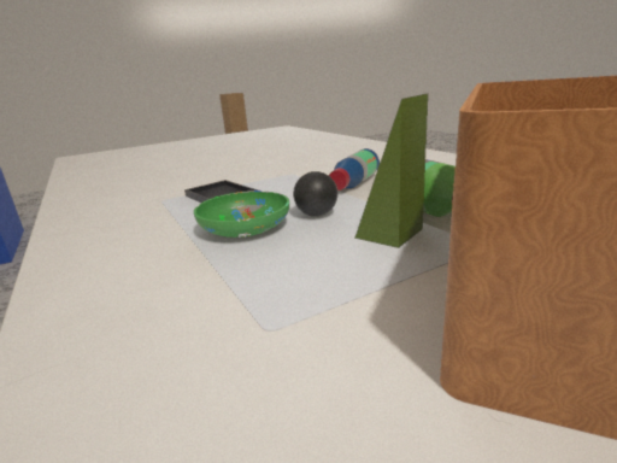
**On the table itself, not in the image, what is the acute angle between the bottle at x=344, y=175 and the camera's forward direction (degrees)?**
30

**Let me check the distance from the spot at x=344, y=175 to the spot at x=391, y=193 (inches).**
7.3

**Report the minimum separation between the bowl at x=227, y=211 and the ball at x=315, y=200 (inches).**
0.3

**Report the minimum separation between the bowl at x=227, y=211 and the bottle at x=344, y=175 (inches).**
4.0

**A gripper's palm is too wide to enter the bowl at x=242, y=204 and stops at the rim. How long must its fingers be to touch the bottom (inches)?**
0.9

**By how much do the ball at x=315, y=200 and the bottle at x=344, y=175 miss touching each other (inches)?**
2.2

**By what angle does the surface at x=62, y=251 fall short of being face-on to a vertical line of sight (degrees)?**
0

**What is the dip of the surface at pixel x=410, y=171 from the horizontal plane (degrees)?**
90

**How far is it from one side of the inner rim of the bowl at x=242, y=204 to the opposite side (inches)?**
4.2

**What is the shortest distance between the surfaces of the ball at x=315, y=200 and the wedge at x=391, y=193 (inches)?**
2.3

